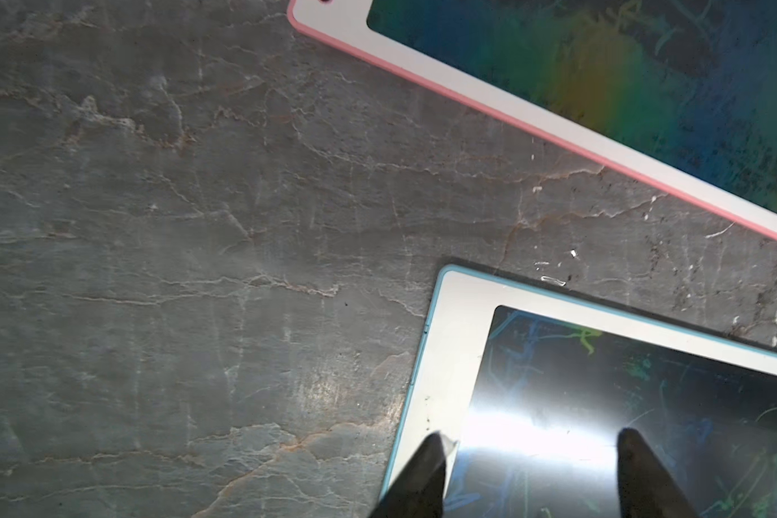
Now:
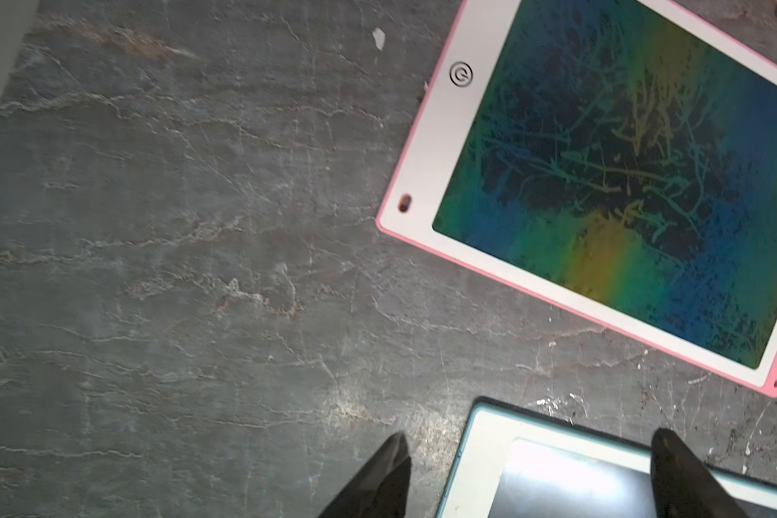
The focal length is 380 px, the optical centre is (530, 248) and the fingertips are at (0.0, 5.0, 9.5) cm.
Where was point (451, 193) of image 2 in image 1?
out of view
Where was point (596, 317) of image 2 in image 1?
[591, 150]
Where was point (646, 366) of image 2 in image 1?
[654, 217]
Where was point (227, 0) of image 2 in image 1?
out of view
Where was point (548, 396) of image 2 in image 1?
[536, 255]
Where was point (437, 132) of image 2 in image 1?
out of view
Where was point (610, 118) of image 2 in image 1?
out of view
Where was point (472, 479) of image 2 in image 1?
[444, 363]
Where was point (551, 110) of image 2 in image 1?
out of view
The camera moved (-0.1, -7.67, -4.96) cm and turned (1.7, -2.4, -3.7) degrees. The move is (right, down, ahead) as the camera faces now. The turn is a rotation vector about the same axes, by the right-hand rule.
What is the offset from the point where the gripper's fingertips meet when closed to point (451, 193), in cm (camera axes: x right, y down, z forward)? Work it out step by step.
Match in image 1: out of view, so can't triangulate
Depth by eye ≈ 21.8 cm
Right of the camera ≈ -4.5 cm
Down from the camera ≈ -2.9 cm
From the fingertips = (right, down, depth) - fingertips = (-4.5, -2.9, 21.8) - (0.0, 5.0, 9.5) = (-4.5, -7.9, 12.3) cm
Between the fingers? no
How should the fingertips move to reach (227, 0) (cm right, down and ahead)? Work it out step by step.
Match in image 1: out of view, so can't triangulate
Depth by eye ≈ 19.9 cm
Right of the camera ≈ -15.9 cm
Down from the camera ≈ -12.2 cm
From the fingertips = (right, down, depth) - fingertips = (-15.9, -12.2, 19.9) - (0.0, 5.0, 9.5) = (-15.9, -17.2, 10.4) cm
Between the fingers? no
